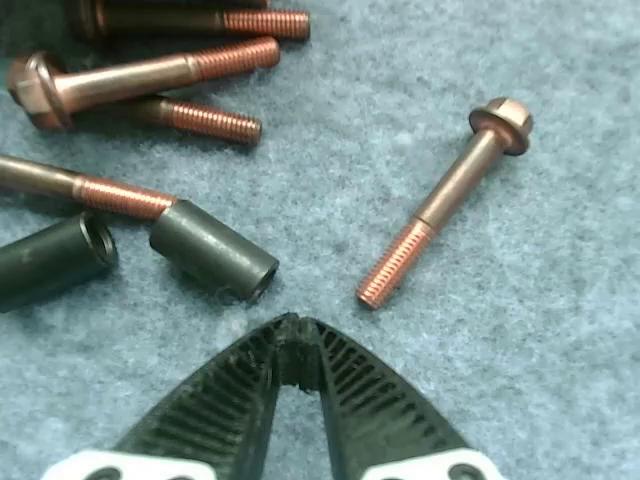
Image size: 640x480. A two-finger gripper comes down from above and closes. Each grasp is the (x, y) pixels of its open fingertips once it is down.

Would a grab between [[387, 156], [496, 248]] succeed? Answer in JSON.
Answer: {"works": true}

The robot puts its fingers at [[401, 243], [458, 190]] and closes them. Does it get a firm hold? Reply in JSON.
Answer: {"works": false, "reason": "too_narrow"}

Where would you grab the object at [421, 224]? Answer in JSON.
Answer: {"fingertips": [[423, 162], [486, 209]]}

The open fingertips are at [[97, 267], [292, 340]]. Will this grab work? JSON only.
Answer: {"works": false, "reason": "slips"}

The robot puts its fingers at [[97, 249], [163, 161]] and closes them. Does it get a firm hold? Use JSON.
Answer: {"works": false, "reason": "misses"}

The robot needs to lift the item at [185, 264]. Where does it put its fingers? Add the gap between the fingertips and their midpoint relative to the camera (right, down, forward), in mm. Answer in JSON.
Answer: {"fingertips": [[178, 313], [258, 201]], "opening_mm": 41, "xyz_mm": [-34, 5, 136]}

